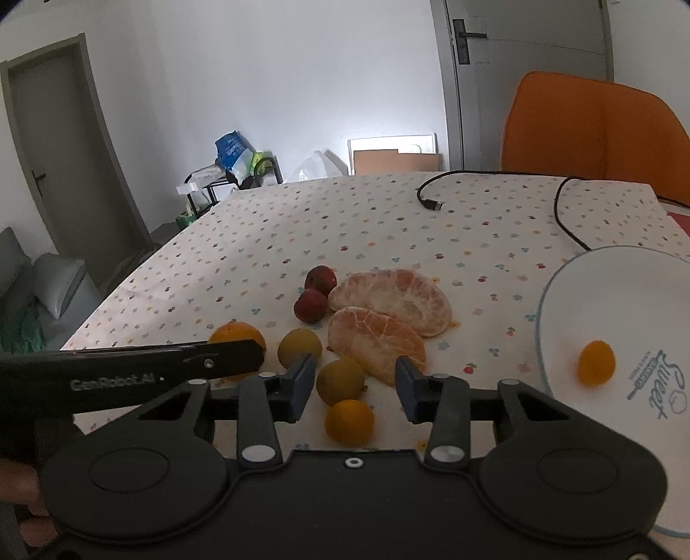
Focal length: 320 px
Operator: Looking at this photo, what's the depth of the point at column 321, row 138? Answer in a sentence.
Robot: The range from the camera to the point at column 321, row 138 is 165 cm.
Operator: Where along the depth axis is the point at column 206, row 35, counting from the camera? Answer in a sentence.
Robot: In this image, the depth of the point at column 206, row 35 is roughly 136 cm.
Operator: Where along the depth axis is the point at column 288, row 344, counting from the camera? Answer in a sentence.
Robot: From where the picture was taken, the point at column 288, row 344 is about 19 cm away.
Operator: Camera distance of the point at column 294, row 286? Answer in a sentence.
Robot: In this image, the depth of the point at column 294, row 286 is roughly 27 cm.
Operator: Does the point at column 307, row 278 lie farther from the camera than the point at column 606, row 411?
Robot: yes
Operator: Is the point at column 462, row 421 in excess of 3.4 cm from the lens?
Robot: yes
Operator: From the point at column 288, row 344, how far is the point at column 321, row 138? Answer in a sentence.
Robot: As the crow flies, the point at column 288, row 344 to the point at column 321, row 138 is 169 cm.
